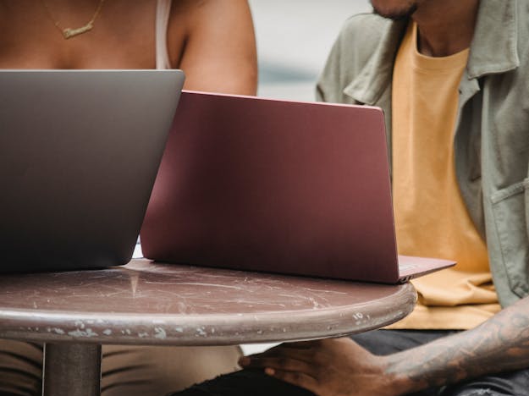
What depth would a depth sensor at the camera report for the jacket pocket at pixel 522,232? Tell me briefly. Maybe 2.07 metres.
How far does the yellow t-shirt lie from the point of view of this shot? Tell me briefly. Maybe 2.17 metres.
